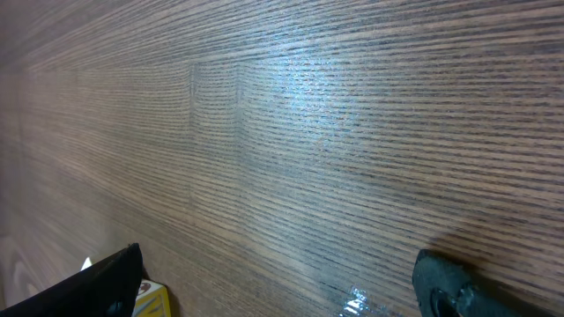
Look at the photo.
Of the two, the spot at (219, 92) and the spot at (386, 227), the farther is the spot at (219, 92).
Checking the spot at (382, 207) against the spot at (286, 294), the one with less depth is the spot at (382, 207).
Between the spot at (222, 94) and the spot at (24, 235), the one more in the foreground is the spot at (222, 94).
